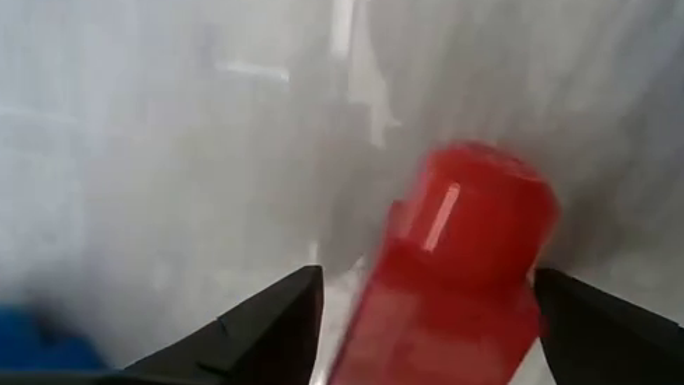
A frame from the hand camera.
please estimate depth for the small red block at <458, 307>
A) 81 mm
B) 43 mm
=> A) 81 mm
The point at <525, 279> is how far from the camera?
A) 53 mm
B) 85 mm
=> B) 85 mm
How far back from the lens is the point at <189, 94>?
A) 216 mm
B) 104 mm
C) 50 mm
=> B) 104 mm
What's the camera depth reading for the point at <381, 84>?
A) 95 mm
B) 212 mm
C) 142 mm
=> A) 95 mm
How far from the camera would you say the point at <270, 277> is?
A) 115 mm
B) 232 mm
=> A) 115 mm
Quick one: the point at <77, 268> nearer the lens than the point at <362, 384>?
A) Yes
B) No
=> B) No
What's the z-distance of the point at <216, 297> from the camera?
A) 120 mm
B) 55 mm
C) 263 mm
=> A) 120 mm
